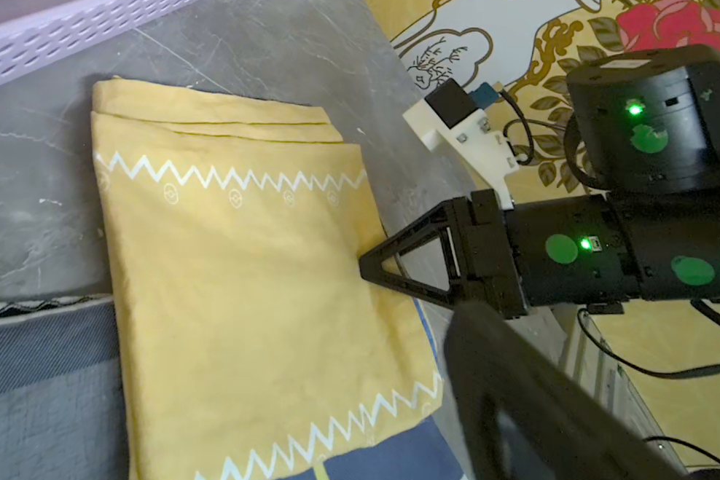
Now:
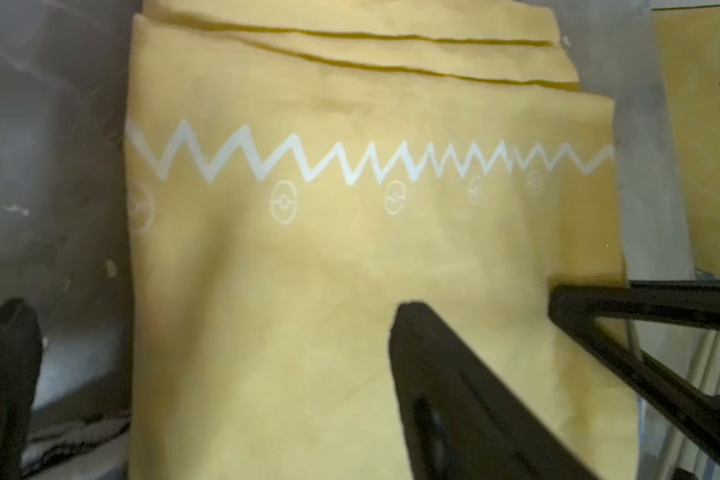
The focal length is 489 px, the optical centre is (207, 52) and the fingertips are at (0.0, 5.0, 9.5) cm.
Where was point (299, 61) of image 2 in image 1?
[167, 131]
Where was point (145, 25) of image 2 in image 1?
[95, 114]
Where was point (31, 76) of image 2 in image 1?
[57, 149]
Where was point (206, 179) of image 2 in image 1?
[130, 177]
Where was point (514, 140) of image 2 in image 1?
[310, 172]
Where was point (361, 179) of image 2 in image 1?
[210, 185]
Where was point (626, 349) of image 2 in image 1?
[400, 275]
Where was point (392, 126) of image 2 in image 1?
[222, 159]
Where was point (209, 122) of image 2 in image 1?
[127, 152]
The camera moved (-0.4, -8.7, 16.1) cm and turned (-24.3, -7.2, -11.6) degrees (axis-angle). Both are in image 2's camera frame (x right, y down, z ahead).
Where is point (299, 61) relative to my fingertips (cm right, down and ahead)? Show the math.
Same point in image 1: (167, 131)
Lens distortion: small
Corrected for the turn = (167, 131) rotated by (24.3, 7.2, 11.6) degrees = (235, -82)
Shift in y = -82 - 61 = -143 px
Pixels from centre = -82 - 52 = -134 px
Depth = (focal length * move down - pixels from centre * move ahead) / shift = (489 * (-8.7) - (-134) * 16.1) / (-143) = (-4254.3 - (-2157.4)) / (-143) = -2096.9 / (-143) = 14.7 cm
Right of the camera = (x - centre x) * depth / focal length = (299 - 207) * 14.7 / 489 = 2.8 cm
Down from the camera = (y - centre y) * depth / focal length = (61 - 52) * 14.7 / 489 = 0.3 cm
Offset = (right, down, depth) - fingertips = (2.8, 0.3, 14.7) - (0.0, 5.0, 9.5) = (2.8, -4.7, 5.2) cm
Is that point where the fingertips would close? no
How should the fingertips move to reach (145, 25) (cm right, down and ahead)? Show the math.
Same point in image 1: (95, 114)
Lens distortion: small
Corrected for the turn = (95, 114) rotated by (24.3, 7.2, 11.6) degrees = (166, -115)
Shift in y = -115 - 25 = -140 px
Pixels from centre = -115 - 52 = -167 px
Depth = (focal length * move down - pixels from centre * move ahead) / shift = (489 * (-8.7) - (-167) * 16.1) / (-140) = (-4254.3 - (-2688.7)) / (-140) = -1565.6 / (-140) = 11.2 cm
Right of the camera = (x - centre x) * depth / focal length = (145 - 207) * 11.2 / 489 = -1.4 cm
Down from the camera = (y - centre y) * depth / focal length = (25 - 52) * 11.2 / 489 = -0.6 cm
Offset = (right, down, depth) - fingertips = (-1.4, -0.6, 11.2) - (0.0, 5.0, 9.5) = (-1.4, -5.6, 1.7) cm
Is that point where the fingertips would close? no
